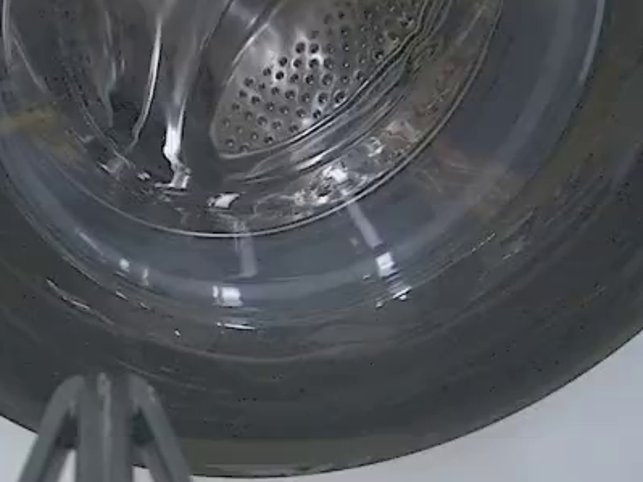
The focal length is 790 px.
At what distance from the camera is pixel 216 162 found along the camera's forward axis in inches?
18.60

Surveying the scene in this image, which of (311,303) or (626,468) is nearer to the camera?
(311,303)

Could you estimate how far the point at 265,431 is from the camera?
47.0cm

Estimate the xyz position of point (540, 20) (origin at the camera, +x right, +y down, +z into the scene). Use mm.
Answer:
(108, -111, 458)

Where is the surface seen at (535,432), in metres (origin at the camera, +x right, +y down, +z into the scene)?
(0.143, 0.132, 0.571)

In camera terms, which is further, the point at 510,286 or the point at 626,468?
the point at 626,468

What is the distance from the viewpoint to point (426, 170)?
0.496 m

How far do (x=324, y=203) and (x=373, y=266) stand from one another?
0.157 ft

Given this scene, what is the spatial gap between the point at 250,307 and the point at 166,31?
168 mm

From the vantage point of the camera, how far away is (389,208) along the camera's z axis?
49.9 centimetres

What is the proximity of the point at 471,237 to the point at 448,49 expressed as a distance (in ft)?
0.340

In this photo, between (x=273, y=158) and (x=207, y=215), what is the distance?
0.051 m

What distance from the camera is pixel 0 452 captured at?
0.482 metres

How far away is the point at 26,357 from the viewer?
1.390 ft

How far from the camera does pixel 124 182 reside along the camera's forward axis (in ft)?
1.504

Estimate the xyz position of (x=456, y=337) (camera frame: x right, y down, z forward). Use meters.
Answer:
(0.074, 0.057, 0.476)

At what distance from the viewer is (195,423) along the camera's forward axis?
45.8cm

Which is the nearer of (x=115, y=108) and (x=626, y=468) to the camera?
(x=115, y=108)

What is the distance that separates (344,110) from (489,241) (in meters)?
0.109

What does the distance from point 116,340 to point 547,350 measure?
0.244 m

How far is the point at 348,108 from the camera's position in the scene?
47.6cm
